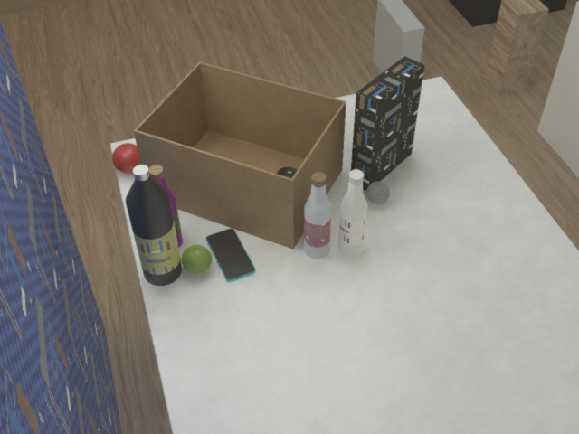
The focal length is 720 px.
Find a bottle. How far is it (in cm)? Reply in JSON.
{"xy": [153, 229], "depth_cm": 147.2}
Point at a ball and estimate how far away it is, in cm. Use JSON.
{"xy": [378, 193], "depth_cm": 173.2}
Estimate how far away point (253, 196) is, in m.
1.607
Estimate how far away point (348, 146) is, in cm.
192.6
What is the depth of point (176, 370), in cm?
145.5
